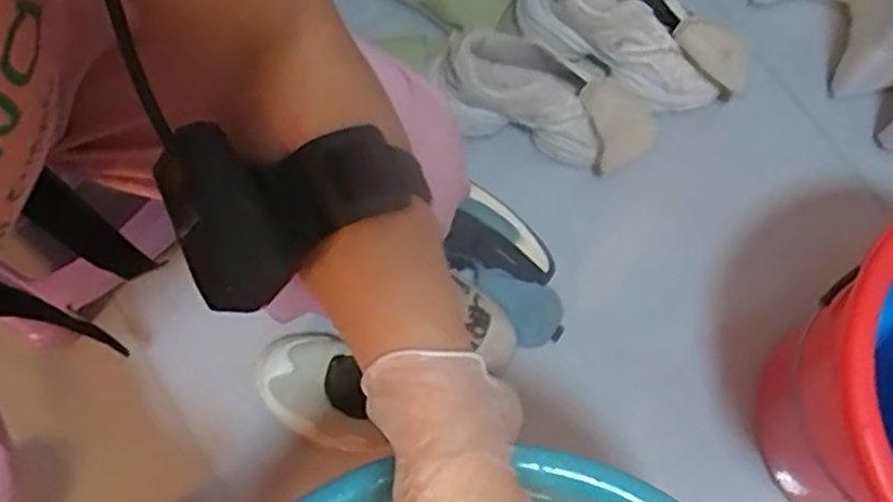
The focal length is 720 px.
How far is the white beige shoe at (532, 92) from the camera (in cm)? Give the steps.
Opposite edges: (434, 69), (657, 134)
True span across the line of sight ~ 24.9 cm
Span in the image = sqrt((657 - 434)**2 + (134 - 69)**2) = 232 px
Distance from the camera = focal length * true span / span in the image = 720 * 24.9 / 232 = 77.3 cm
